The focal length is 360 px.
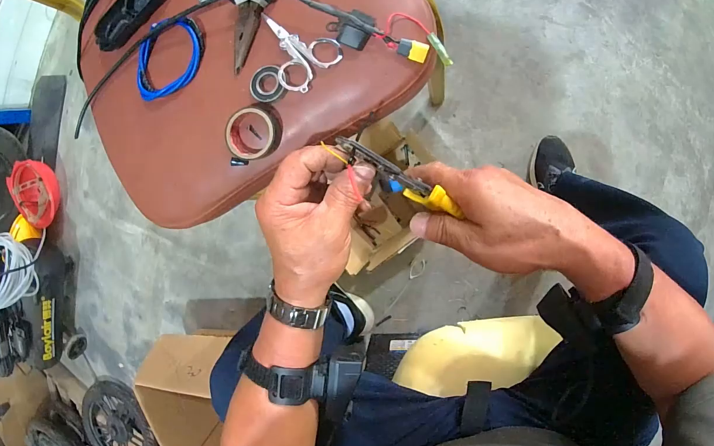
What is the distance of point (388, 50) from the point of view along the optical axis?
28.0 centimetres

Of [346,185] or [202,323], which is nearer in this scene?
[346,185]

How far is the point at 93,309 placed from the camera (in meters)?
1.00

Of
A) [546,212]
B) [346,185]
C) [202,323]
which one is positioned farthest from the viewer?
[202,323]

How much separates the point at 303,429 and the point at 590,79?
83.7 centimetres

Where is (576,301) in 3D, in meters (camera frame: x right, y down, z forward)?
(0.183, 0.063, 0.254)

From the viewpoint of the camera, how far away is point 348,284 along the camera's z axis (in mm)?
816

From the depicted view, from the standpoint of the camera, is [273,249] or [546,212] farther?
[273,249]

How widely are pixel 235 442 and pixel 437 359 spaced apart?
1.125 feet

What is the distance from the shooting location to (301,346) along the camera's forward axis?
29.1 cm

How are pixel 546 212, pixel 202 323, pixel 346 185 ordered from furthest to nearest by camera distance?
1. pixel 202 323
2. pixel 346 185
3. pixel 546 212

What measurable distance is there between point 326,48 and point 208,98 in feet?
0.41

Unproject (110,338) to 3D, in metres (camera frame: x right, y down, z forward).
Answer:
(-0.886, 0.395, 1.015)

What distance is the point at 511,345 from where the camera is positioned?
1.694 ft

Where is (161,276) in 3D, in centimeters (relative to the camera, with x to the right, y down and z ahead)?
(-55.2, 14.3, 90.3)

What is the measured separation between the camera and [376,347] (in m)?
0.76

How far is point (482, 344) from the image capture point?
52.7 centimetres

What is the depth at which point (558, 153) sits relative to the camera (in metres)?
0.62

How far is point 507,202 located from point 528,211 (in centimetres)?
1.6

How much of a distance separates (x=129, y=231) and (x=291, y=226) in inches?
34.34

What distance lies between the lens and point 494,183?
24.2 cm

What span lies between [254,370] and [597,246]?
300 mm
